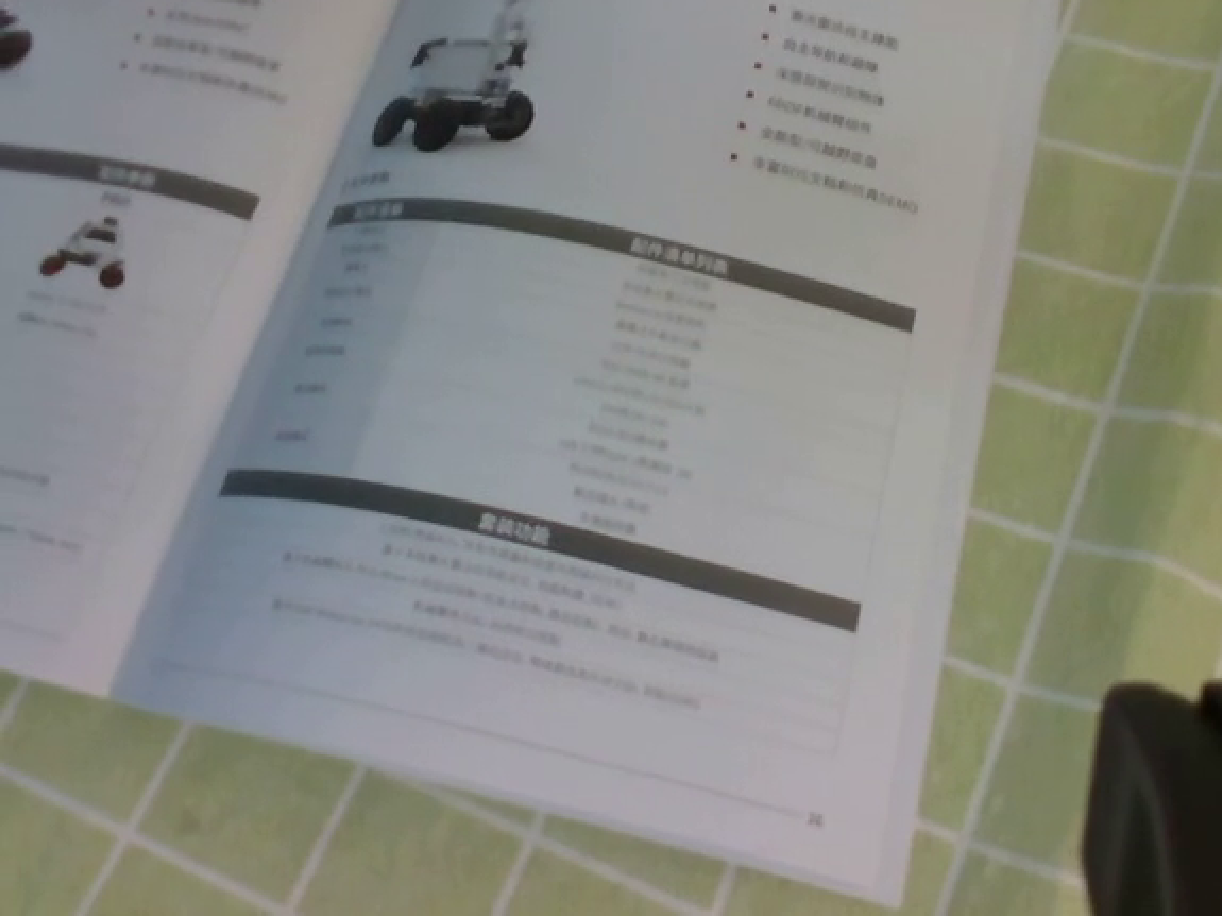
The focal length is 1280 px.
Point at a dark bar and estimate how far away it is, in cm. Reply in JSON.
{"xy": [385, 500], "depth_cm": 34.5}
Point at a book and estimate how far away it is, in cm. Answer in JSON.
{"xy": [502, 273], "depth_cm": 36.9}
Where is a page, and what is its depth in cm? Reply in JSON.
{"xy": [192, 35], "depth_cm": 42.9}
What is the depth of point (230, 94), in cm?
41.7
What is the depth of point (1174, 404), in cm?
35.2
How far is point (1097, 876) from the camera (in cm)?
11.6
